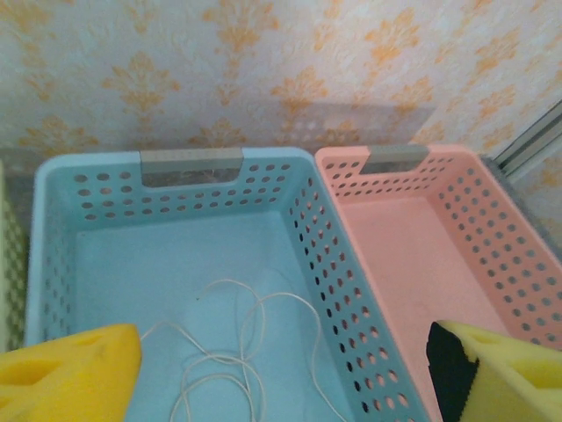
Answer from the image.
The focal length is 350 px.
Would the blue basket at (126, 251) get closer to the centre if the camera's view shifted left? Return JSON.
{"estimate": "yes"}

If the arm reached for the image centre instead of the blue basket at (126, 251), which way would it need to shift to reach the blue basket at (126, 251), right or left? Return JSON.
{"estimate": "left"}

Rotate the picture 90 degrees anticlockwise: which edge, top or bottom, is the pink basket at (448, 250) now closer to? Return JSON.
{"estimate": "top"}

